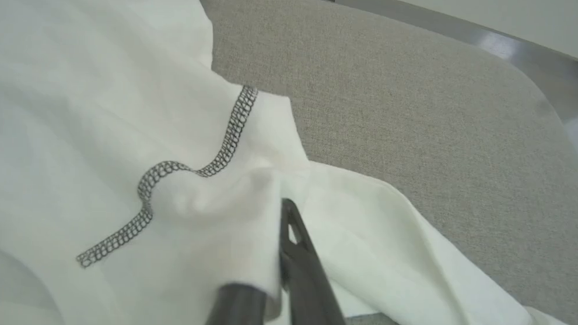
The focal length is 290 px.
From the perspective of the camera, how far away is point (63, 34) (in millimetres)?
163

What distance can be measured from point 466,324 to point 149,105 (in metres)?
0.20

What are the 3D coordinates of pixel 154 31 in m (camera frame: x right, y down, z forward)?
(-0.083, -0.081, 0.174)

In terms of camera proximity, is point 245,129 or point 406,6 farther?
point 406,6

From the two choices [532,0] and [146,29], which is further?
[532,0]

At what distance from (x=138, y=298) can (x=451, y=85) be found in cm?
28.3

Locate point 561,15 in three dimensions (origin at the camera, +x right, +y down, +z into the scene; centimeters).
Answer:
(80.4, -43.6, 89.4)

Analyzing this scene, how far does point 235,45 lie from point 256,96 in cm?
8.4

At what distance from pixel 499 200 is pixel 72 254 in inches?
10.23

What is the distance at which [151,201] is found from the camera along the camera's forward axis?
0.411 feet

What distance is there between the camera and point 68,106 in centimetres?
13.5

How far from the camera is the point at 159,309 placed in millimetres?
115

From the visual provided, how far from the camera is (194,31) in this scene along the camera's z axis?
0.21 metres

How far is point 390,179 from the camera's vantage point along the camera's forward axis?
0.605 feet

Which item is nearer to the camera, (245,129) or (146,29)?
(245,129)

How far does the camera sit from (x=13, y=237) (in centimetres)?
11.3

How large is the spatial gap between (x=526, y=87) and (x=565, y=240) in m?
0.17

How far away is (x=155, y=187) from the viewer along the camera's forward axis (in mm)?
124

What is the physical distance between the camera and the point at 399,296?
146 millimetres

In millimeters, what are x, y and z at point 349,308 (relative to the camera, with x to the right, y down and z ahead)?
(30, 73, 141)

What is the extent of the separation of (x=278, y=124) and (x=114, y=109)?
0.09 meters

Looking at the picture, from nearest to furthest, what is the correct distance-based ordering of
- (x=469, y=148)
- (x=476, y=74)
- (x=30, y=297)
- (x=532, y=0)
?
(x=30, y=297) → (x=469, y=148) → (x=476, y=74) → (x=532, y=0)

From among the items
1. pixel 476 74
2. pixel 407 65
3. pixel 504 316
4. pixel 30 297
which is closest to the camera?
pixel 30 297
